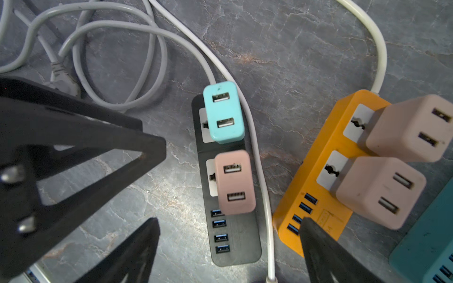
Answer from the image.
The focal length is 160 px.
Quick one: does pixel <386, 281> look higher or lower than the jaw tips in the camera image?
Lower.
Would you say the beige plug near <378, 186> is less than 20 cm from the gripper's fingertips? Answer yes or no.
Yes.
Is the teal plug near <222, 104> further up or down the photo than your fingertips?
Up.
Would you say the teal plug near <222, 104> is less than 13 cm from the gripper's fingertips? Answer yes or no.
Yes.
